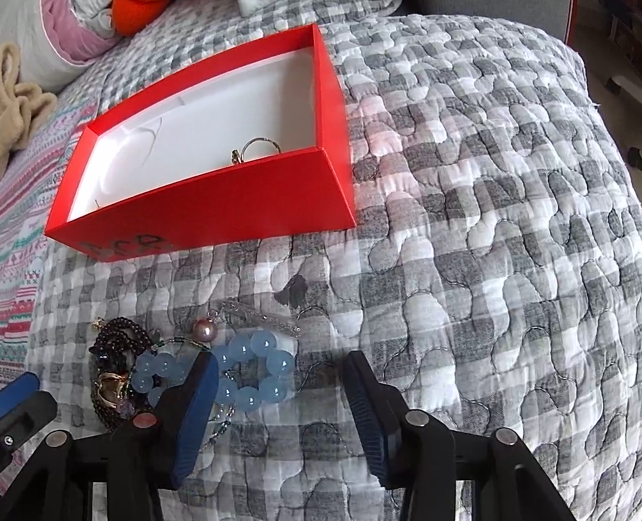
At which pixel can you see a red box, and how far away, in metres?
(211, 201), 0.121 metres

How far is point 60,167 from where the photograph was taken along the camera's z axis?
1.138 feet

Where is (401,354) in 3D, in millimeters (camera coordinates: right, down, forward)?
(33, 37, 120)

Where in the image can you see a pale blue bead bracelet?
(257, 369)

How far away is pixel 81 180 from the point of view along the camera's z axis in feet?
0.543

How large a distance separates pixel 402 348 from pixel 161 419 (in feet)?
0.303

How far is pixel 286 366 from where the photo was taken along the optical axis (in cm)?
12.5

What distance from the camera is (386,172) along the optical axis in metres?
0.152

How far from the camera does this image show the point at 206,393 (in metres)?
0.090

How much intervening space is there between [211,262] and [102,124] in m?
0.140

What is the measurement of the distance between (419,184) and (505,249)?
0.168ft

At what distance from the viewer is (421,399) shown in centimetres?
11.1

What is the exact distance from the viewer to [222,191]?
0.115 metres

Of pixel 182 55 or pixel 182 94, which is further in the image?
pixel 182 55

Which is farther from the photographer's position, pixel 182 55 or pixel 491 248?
pixel 182 55

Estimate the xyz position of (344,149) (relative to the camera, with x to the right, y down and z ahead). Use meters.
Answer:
(0.012, -0.052, 0.141)

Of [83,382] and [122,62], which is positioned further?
[122,62]

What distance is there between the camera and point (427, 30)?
0.613 ft

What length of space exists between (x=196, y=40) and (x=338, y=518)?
0.479 metres
